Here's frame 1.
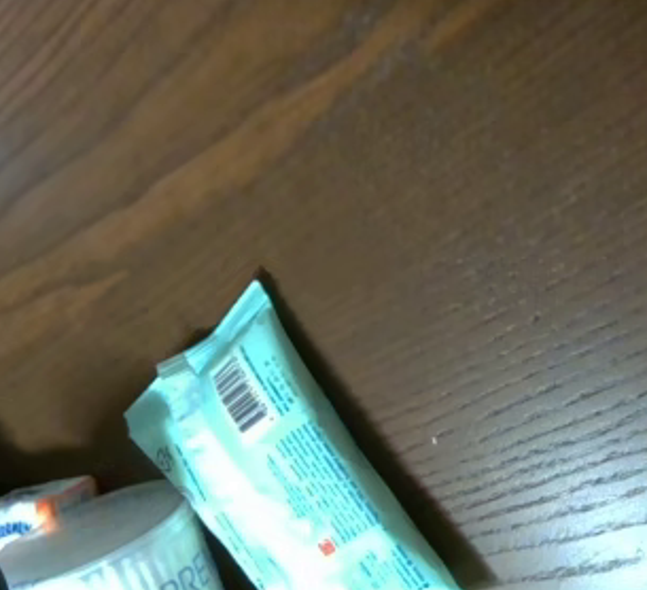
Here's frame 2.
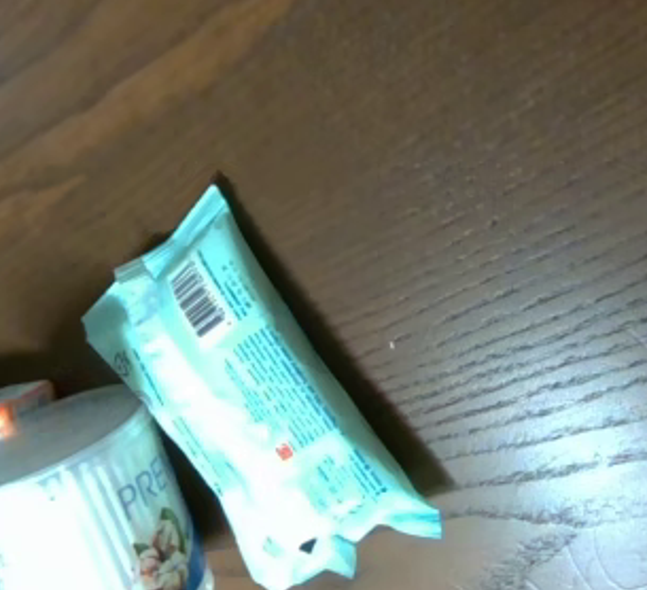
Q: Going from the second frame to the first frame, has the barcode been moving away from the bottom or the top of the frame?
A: the top
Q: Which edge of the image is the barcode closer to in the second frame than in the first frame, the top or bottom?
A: top
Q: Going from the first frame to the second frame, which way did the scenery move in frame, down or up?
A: up
